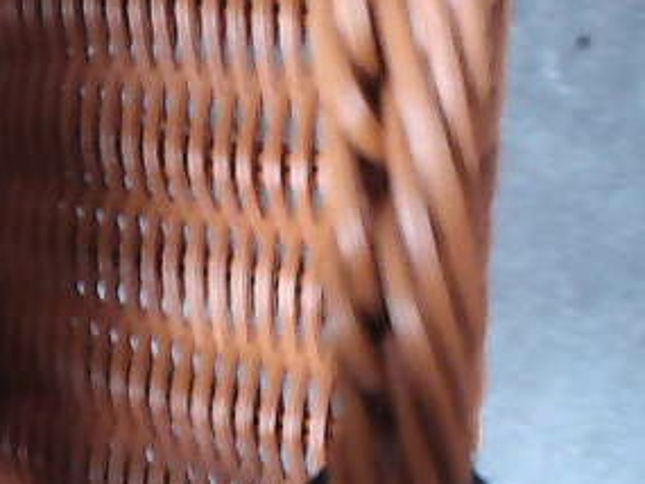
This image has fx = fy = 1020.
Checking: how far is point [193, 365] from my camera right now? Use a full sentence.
The range from the camera to point [193, 365] is 18.3 centimetres.
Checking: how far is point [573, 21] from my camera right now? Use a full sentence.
The range from the camera to point [573, 21] is 31.1 centimetres.
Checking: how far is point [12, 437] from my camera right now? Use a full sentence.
The range from the camera to point [12, 437] is 21.9 centimetres.
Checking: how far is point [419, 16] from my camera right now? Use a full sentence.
The range from the camera to point [419, 16] is 8.5 centimetres.
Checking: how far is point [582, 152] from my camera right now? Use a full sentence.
The range from the camera to point [582, 152] is 31.4 centimetres.
